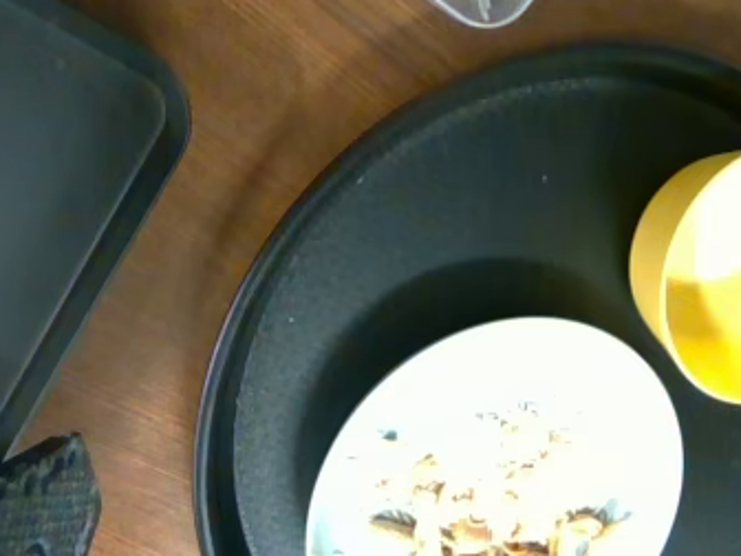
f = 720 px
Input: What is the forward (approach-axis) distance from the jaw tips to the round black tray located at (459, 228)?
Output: Roughly 21.3 cm.
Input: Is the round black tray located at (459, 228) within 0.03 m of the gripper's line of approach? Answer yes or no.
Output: No.
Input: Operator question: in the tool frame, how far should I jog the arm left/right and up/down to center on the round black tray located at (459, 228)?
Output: Right by 0.5 cm, down by 7.3 cm.
